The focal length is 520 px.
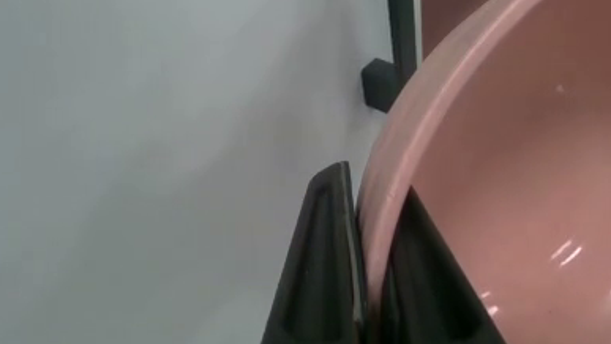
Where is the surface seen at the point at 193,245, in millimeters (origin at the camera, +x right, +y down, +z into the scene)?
(-41, 27, 187)

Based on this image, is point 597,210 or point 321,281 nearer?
point 321,281

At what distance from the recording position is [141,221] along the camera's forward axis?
0.164 m

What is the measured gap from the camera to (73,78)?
129 mm

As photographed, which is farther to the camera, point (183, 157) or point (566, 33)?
point (183, 157)

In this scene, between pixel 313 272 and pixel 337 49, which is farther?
pixel 337 49

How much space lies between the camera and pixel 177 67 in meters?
0.150

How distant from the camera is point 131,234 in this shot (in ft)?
0.538

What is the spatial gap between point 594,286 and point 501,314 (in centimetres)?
3.1

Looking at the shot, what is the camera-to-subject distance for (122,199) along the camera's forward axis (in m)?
0.156

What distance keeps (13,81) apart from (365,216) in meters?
0.086

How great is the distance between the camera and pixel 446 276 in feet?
0.275

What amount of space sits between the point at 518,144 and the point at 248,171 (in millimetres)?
94

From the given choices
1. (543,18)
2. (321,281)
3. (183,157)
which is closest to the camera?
(321,281)

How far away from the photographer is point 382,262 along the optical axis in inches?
3.43

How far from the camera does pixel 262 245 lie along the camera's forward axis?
0.218 m

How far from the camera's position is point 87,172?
14.3 centimetres

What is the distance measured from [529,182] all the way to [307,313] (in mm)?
98

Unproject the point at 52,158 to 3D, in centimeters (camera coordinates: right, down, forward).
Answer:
(-6.5, -0.3, 13.4)

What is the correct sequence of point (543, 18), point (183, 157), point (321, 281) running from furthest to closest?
1. point (183, 157)
2. point (543, 18)
3. point (321, 281)

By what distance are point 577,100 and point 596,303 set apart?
63 mm

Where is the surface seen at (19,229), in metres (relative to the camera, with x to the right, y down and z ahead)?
(-0.075, 0.015, 0.136)

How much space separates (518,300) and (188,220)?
0.111m
